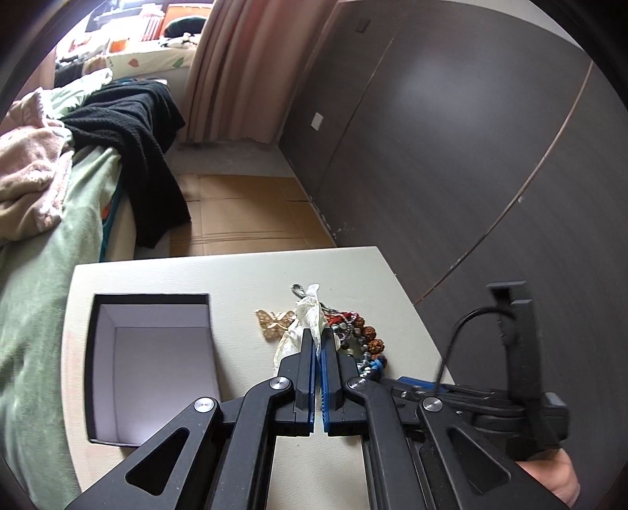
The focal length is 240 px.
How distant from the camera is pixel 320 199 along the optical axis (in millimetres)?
1137

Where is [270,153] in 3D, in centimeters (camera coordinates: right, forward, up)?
(-29.7, 141.6, 77.1)

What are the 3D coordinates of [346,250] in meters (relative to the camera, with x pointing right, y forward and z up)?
(0.045, 0.352, 0.032)

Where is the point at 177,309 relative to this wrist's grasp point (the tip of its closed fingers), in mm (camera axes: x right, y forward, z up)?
(-112, 42, 5)

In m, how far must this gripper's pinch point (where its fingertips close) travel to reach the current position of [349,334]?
0.12

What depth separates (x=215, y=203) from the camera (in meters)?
0.97

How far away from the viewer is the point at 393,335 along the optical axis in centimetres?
28.4

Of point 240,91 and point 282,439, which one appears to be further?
point 240,91

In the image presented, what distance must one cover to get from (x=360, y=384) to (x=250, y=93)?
1.53 metres

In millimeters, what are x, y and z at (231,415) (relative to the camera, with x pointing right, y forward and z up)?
(-28, 66, -47)

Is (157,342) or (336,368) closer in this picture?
(336,368)

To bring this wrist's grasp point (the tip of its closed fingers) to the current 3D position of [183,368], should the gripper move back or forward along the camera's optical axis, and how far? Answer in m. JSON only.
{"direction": "forward", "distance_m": 0.045}

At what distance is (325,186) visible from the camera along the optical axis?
109.1 centimetres

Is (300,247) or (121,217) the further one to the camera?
(300,247)

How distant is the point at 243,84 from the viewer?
100.9 centimetres

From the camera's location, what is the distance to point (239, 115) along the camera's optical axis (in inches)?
45.94

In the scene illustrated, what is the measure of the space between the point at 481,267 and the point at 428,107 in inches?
20.07

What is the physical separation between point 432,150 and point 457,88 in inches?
9.04

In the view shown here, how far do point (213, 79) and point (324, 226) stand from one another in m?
1.03

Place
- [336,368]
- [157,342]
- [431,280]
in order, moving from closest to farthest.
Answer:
[336,368] < [157,342] < [431,280]

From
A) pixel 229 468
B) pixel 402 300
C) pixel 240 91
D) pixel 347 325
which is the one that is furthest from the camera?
pixel 240 91

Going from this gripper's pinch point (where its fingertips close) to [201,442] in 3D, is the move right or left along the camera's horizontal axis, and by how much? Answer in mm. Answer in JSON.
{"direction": "left", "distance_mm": 31}

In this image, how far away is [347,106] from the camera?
2.892 ft

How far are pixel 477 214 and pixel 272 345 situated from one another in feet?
1.90

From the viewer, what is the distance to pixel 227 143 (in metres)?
1.33

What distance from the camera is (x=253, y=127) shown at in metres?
1.29

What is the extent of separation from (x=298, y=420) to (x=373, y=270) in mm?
294
